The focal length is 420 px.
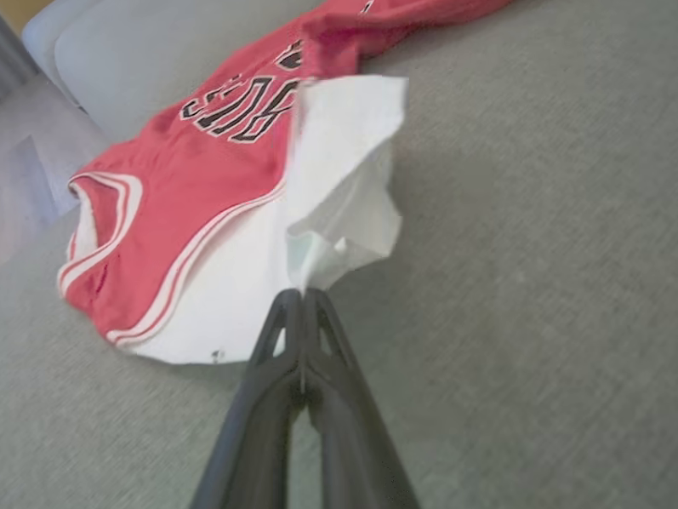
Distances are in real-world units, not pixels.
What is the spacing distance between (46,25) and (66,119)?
40.6cm

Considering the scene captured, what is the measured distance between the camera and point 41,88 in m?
2.378

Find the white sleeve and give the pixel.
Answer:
(344, 165)

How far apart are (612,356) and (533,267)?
1.36 inches

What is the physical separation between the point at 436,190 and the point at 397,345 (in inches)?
2.83

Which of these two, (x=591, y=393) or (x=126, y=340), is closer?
(x=591, y=393)

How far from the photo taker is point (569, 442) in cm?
10.6

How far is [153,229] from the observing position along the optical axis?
0.703 ft

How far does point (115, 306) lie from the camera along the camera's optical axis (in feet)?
0.607

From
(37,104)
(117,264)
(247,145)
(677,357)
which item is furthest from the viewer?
(37,104)

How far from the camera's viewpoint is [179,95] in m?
0.513

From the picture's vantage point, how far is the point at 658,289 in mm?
124

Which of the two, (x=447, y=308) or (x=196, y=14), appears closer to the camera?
(x=447, y=308)

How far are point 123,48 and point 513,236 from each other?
781 millimetres

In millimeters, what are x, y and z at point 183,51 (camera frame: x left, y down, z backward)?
(213, -278, -556)

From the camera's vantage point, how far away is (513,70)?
0.215 meters

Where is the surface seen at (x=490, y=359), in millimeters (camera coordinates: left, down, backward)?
(-44, 31, -125)

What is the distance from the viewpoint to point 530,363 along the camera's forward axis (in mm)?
121
